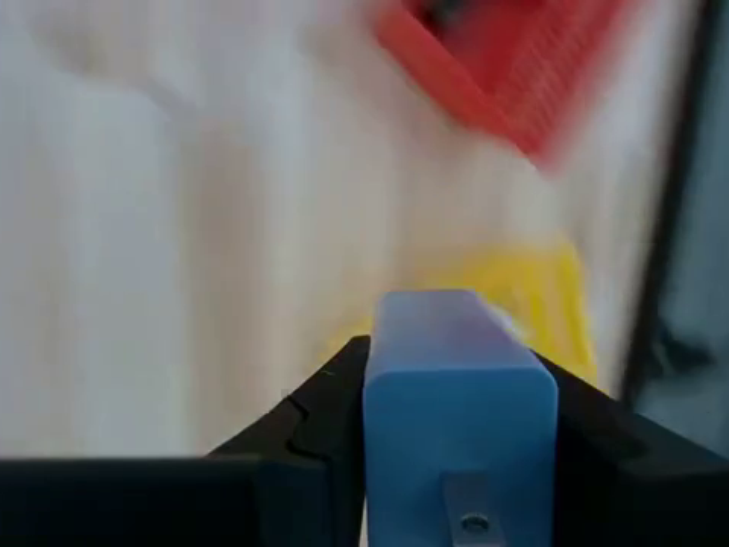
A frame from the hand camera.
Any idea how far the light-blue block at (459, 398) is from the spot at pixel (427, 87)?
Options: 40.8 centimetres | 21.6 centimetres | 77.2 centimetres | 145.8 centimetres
21.6 centimetres
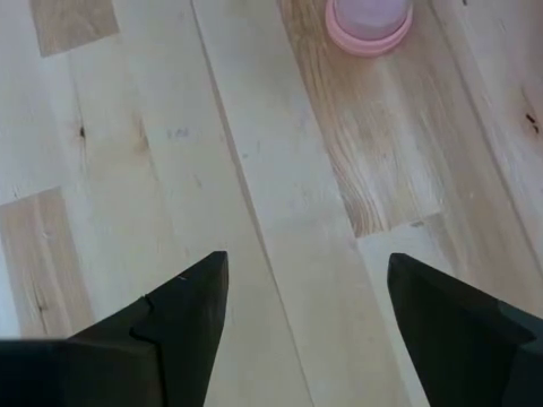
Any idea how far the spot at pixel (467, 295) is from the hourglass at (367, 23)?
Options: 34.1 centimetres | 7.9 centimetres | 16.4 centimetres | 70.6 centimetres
16.4 centimetres
